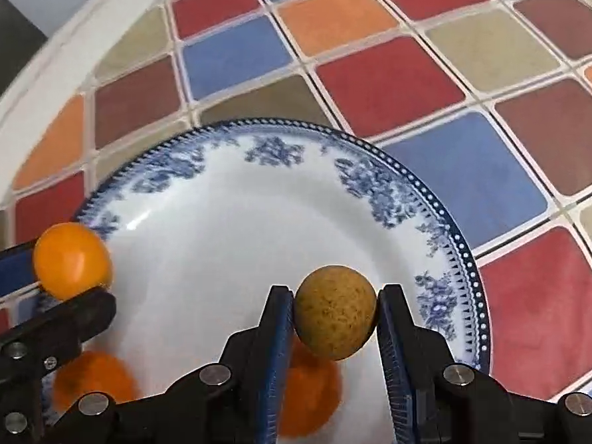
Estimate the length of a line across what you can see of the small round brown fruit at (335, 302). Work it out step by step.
Physical span ~ 2.7 cm
Endpoints: (332, 359), (337, 266)
Apparent span = sqrt((337 - 332)**2 + (359 - 266)**2) = 93 px
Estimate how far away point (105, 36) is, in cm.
30.4
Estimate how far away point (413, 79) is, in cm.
22.8
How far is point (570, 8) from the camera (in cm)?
25.0
